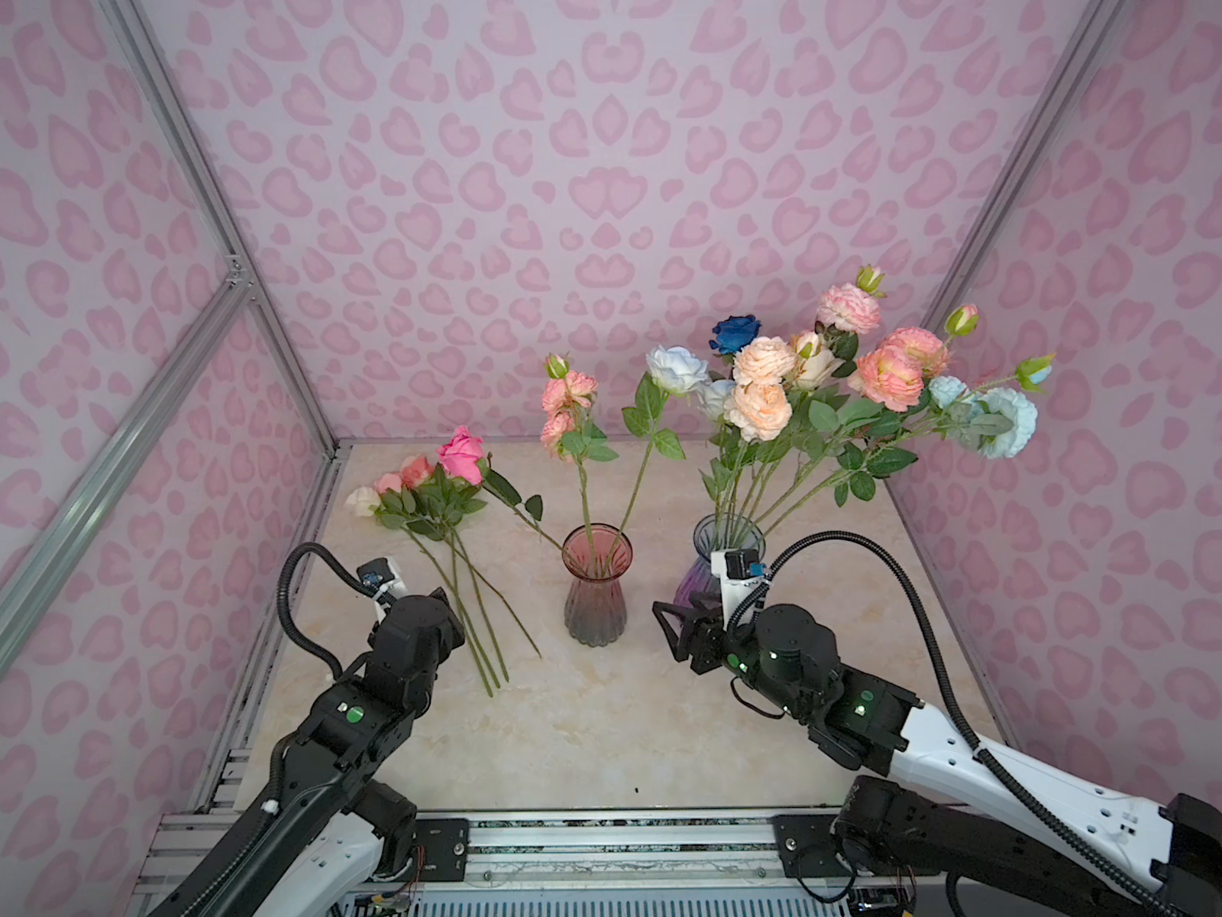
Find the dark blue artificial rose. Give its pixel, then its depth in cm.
(730, 335), 76.1 cm
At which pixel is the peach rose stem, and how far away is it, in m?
(759, 409), 0.666 m
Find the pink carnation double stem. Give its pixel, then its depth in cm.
(843, 310), 67.6 cm
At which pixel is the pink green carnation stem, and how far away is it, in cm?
(899, 374), 60.5 cm
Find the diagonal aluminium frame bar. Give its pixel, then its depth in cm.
(227, 301), 88.6 cm
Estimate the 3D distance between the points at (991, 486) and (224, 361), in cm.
127.9
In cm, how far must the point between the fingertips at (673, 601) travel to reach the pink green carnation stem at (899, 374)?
37.1
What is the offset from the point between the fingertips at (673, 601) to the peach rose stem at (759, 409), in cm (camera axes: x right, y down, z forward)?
8.6, -23.9, -8.2
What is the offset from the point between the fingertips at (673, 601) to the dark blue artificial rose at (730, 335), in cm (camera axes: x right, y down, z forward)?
7.9, -35.1, 1.3
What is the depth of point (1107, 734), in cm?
74.3
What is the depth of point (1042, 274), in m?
0.829
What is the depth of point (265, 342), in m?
1.037
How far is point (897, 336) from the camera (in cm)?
66.5
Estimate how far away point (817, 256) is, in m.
0.964
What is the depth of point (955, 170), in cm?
85.9
